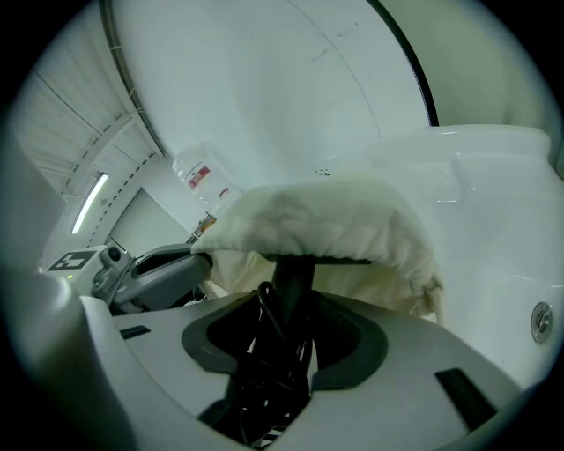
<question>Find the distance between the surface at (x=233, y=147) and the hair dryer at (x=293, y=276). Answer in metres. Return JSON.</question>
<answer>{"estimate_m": 0.666}</answer>
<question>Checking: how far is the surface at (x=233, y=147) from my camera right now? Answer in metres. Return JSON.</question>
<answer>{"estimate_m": 0.564}</answer>
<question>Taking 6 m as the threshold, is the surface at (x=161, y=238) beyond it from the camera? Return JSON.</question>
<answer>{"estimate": false}</answer>
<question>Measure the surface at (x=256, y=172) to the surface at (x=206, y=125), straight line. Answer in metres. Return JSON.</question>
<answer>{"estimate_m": 0.374}</answer>
